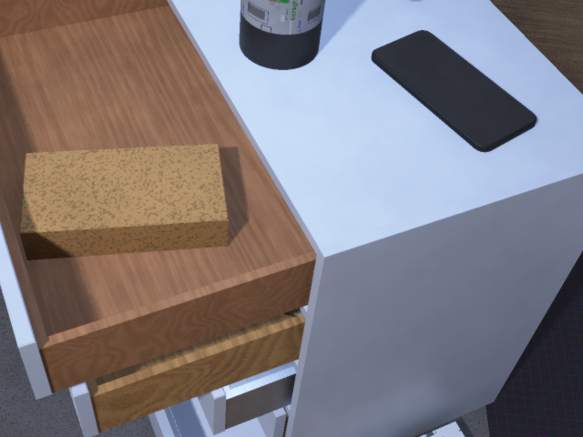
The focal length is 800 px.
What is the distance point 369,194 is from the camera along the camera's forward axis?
0.64 m

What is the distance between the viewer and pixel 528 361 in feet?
3.61

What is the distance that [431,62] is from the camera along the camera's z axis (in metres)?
0.75

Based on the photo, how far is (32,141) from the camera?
77.1cm

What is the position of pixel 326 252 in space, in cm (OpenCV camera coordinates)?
(2.6, 2.6, 60.0)

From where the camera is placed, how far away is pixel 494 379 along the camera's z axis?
3.228 feet

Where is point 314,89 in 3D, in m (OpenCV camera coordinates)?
(0.021, -0.116, 0.720)

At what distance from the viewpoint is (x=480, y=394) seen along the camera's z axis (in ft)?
3.30

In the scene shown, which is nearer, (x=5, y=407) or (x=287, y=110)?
(x=287, y=110)

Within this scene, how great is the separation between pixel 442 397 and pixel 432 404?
0.050ft

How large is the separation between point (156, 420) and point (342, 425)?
21.5cm

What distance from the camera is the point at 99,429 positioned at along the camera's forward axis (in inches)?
26.82

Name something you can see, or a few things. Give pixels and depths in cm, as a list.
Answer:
- phone [454, 90]: 72.3 cm
- box [123, 201]: 68.2 cm

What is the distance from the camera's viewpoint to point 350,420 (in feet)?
2.86

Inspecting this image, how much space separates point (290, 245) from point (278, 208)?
0.144 feet

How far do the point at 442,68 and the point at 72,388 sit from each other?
43.0cm

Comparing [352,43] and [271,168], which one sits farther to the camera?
[352,43]
